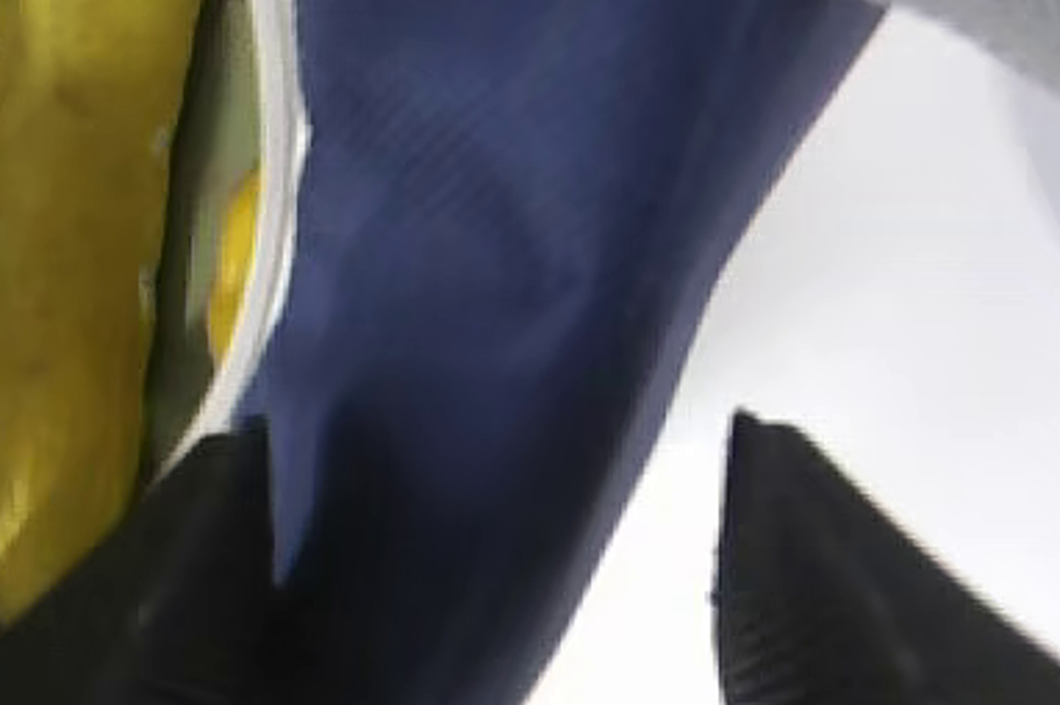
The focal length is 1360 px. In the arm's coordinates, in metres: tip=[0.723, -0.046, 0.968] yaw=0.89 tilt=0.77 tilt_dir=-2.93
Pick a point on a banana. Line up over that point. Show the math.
Banana: at (81, 253)
Where the gripper would land: (984, 386)
Gap right in the image ≈ -0.133 m
Gap up in the image ≈ 0.025 m
Image right, in the arm's axes = (cos(yaw), sin(yaw)) = (cos(0.89), sin(0.89)) = (0.629, 0.777)
Image up, in the arm's axes = (-sin(yaw), cos(yaw)) = (-0.777, 0.629)
Move = gap right · image right + gap up · image up = -0.133 · (0.629, 0.777) + 0.025 · (-0.777, 0.629) = (-0.103, -0.088) m
New position = tip + move = (0.723, -0.046) + (-0.103, -0.088) = (0.620, -0.134) m
Distance to move = √((-0.103)² + (-0.088)²) = 0.135 m
Lined up to begin with (within 0.02 m)? 0.135 ≥ 0.02, so no
